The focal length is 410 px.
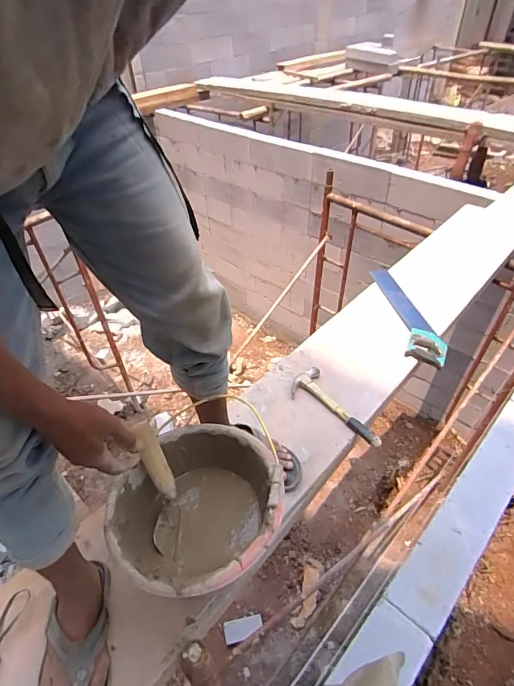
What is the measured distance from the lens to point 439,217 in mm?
2417

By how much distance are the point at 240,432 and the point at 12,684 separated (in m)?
0.51

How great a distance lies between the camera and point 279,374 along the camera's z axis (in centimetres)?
113.8

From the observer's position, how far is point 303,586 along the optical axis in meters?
2.15

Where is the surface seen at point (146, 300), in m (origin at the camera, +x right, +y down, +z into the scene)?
(-0.148, -0.055, 0.566)

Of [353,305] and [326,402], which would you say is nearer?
[326,402]

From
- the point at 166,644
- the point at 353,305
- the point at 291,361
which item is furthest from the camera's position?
the point at 353,305

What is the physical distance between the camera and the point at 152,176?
508 millimetres

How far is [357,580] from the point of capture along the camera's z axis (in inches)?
82.73

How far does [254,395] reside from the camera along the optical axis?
1.10m

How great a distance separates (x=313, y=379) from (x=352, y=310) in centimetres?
38.9

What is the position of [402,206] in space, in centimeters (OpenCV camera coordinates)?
(91.2, -83.3, 261.1)

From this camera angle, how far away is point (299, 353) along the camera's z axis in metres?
1.20

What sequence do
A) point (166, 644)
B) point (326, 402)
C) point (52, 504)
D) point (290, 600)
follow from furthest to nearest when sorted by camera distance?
1. point (290, 600)
2. point (326, 402)
3. point (166, 644)
4. point (52, 504)

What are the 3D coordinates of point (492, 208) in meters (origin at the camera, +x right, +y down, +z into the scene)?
(1.108, -0.624, 1.964)

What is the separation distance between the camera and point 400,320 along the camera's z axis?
1293mm

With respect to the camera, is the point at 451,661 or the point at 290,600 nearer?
the point at 451,661

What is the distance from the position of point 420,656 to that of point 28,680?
0.61 m

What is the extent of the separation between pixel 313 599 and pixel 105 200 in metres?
2.25

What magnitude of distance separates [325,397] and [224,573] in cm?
57.2

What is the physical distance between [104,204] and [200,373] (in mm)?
317

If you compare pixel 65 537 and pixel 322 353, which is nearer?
pixel 65 537

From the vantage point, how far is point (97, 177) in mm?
471
